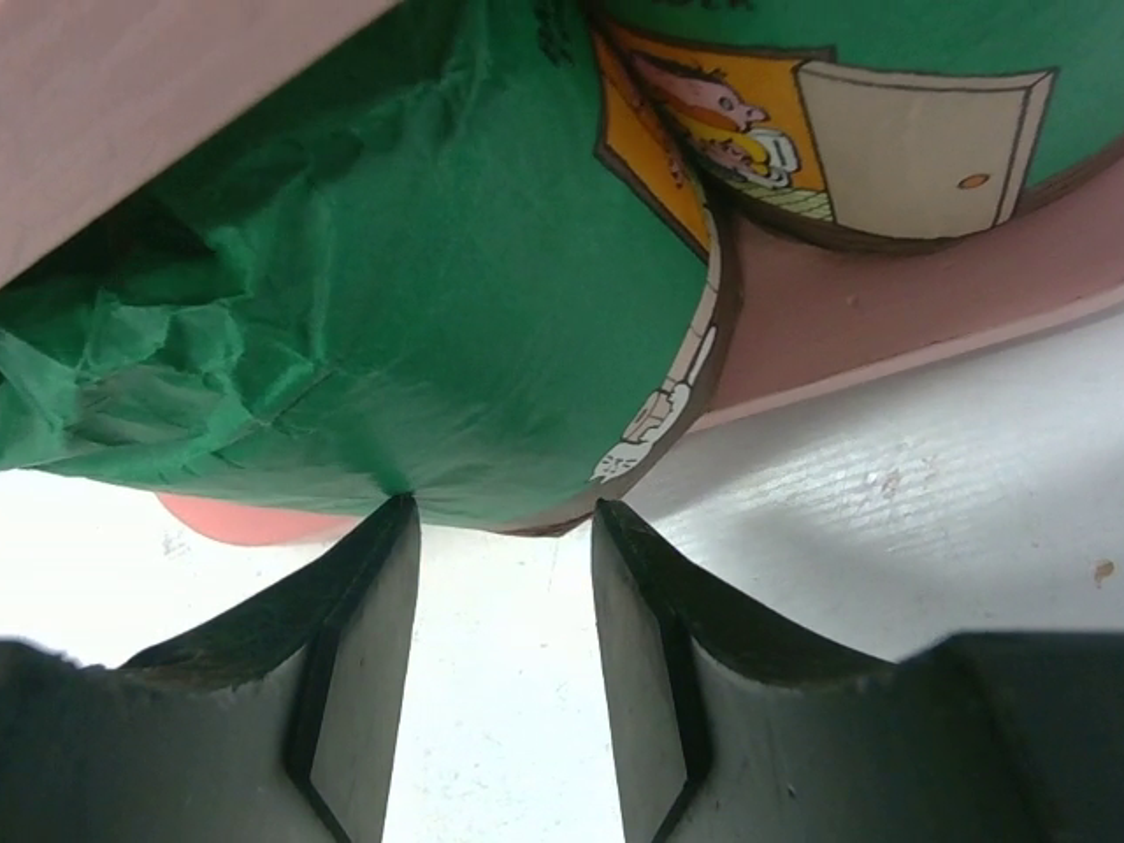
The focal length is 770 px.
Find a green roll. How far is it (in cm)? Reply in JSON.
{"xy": [403, 299], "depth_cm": 9.4}
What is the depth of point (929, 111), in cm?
10.6
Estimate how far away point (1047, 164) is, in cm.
12.7
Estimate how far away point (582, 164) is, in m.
0.109
